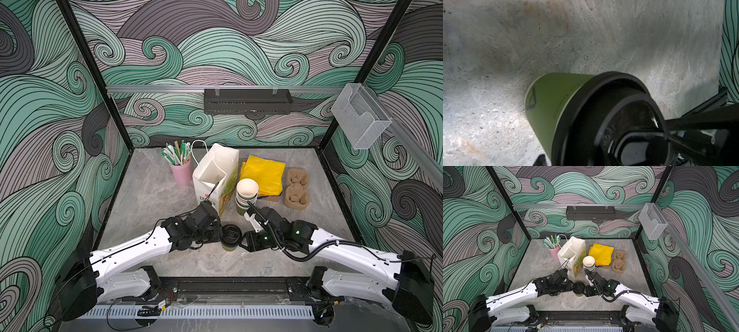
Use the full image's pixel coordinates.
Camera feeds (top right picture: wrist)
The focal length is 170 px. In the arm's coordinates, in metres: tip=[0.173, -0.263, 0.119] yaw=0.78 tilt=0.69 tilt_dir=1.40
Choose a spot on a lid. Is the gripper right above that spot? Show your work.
Lid: pixel (597, 119)
Spot straight below the gripper: (574, 160)
Offset right in the picture ≈ 0.012 m
Offset up in the picture ≈ 0.021 m
Picture right, in the arm's axes = (cos(yaw), sin(yaw)) = (cos(0.78), sin(0.78)) = (0.711, 0.703)
Picture up, in the arm's axes = (-sin(yaw), cos(yaw)) = (-0.703, 0.711)
Move = offset right * picture right + offset up * picture up = 0.012 * (0.711, 0.703) + 0.021 * (-0.703, 0.711) = (-0.006, 0.023) m
Goal = tip + move = (0.173, -0.263) + (-0.006, 0.023) = (0.167, -0.240) m
Distance to move = sqrt((-0.006)^2 + 0.023^2) = 0.024 m
Lined up (within 0.02 m)? 0.024 >= 0.02, so no
